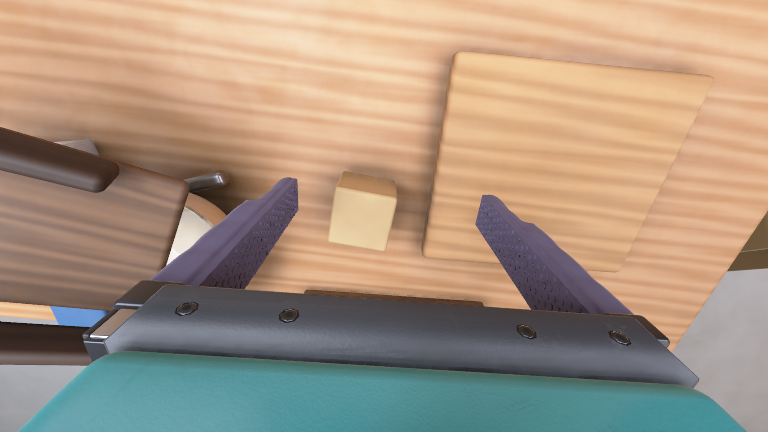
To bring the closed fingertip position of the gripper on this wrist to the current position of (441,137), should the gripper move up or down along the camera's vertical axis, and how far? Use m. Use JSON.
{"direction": "up", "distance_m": 0.055}

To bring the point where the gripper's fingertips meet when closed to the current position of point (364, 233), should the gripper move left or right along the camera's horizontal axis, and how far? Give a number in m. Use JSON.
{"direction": "left", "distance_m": 0.020}

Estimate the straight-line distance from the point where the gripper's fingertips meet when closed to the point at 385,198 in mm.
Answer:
19

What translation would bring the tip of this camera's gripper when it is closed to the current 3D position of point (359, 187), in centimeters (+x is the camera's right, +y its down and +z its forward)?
(-2.3, -1.3, 2.4)

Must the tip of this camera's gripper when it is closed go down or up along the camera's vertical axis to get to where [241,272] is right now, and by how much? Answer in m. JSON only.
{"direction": "down", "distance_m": 0.034}

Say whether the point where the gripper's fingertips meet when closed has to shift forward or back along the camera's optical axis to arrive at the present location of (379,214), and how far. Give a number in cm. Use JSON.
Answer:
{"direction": "forward", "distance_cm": 2.4}

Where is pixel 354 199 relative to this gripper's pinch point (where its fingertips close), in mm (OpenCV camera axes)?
(-27, -3, 18)

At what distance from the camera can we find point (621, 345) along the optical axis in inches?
2.80

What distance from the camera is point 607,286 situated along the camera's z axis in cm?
32.1

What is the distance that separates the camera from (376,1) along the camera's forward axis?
21.6 centimetres

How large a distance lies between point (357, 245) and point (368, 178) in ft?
0.199

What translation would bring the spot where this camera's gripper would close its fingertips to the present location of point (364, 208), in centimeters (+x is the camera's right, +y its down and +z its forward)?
(-1.9, 0.4, 2.2)

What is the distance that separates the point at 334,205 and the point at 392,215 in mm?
46

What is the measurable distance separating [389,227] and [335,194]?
5.1 centimetres

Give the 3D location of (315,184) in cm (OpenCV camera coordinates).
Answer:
(-6.4, -3.0, 27.4)

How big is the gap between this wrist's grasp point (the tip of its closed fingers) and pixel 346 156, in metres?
0.080

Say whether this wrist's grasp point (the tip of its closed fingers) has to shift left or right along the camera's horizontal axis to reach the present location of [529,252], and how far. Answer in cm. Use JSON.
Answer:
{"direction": "right", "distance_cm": 6.5}

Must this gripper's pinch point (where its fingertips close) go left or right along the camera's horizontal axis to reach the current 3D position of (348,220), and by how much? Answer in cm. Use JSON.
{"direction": "left", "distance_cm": 3.2}

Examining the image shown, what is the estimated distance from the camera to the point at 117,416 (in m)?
0.046

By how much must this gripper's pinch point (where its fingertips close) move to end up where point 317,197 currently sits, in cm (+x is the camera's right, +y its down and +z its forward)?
(-6.8, -0.8, 7.1)
